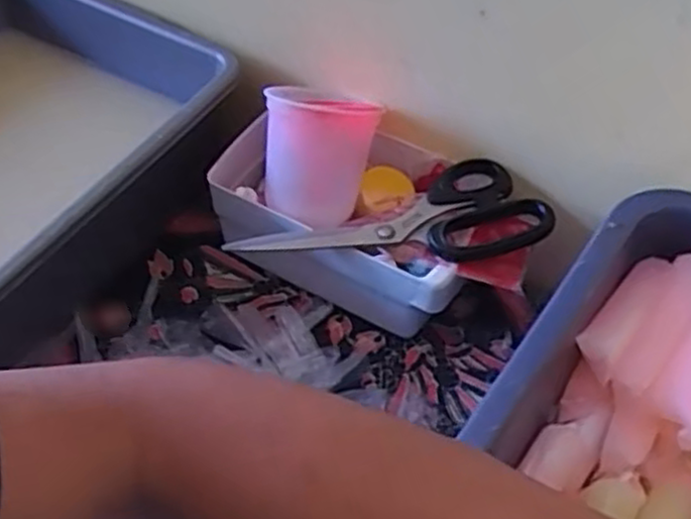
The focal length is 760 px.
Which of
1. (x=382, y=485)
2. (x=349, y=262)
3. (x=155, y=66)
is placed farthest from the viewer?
(x=155, y=66)

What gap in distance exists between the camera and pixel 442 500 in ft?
0.98

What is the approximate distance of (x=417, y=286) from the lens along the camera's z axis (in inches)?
20.19

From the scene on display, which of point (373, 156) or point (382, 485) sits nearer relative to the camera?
point (382, 485)

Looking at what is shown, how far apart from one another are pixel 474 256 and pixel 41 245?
0.28 metres

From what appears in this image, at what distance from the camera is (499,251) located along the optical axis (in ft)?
1.70

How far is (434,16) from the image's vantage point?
749 millimetres

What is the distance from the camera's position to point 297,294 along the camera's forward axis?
60.3cm

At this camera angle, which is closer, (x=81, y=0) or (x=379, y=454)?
(x=379, y=454)

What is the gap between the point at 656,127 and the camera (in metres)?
0.48

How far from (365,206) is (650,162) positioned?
0.20 meters

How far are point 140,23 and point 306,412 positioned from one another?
1.423 feet

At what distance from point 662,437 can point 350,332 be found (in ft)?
0.75

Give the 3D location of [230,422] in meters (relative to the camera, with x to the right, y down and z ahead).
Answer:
(-0.045, 0.064, 0.300)

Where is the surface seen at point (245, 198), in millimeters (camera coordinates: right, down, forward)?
(-73, -45, 557)

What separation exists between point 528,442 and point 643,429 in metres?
0.07

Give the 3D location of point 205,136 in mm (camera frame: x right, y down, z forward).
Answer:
(-106, -93, 574)

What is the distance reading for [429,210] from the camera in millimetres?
533

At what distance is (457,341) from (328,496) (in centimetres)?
30.9

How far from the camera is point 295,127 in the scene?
531 mm

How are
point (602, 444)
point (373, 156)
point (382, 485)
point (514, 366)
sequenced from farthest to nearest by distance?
point (373, 156)
point (602, 444)
point (514, 366)
point (382, 485)

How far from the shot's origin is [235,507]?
0.29 m

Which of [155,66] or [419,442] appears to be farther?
[155,66]
